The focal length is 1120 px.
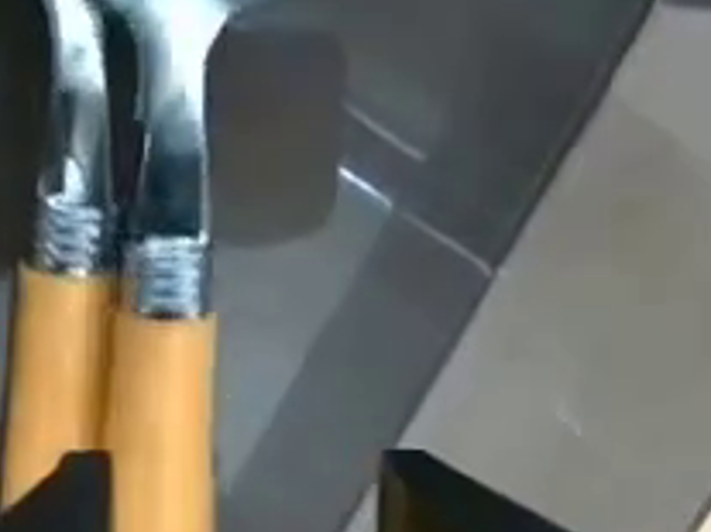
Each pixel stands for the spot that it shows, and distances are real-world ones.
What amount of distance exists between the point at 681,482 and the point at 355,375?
6.7 cm

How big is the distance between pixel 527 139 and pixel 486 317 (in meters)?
0.03

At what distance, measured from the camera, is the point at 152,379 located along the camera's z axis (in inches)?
5.46

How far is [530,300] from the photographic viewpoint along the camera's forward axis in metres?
0.19

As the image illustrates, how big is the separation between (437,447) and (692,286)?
0.05 m

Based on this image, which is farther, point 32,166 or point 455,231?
point 455,231

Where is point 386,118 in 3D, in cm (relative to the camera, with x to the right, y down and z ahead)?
(0.4, -2.3, 17.6)

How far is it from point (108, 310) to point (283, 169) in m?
0.04

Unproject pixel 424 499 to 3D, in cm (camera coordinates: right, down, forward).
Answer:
(0.6, 2.0, 9.9)

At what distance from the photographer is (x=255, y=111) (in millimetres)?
169

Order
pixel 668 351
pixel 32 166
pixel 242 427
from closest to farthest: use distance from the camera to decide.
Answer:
pixel 32 166, pixel 242 427, pixel 668 351

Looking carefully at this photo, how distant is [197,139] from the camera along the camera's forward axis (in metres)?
0.14

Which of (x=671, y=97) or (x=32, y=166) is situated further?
(x=671, y=97)

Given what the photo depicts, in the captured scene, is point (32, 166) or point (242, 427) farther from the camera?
point (242, 427)

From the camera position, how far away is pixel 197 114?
137mm

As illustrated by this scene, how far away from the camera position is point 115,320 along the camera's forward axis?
141 millimetres

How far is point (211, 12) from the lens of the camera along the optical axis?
0.13 m

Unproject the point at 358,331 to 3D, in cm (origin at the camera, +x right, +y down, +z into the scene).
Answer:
(0.0, 1.1, 18.4)

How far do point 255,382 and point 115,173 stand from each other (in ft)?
0.18

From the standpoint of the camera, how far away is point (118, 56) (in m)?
0.14

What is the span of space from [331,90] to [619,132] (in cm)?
4.9

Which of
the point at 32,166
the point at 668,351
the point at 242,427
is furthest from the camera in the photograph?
the point at 668,351

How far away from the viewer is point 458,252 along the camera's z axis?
0.19 meters
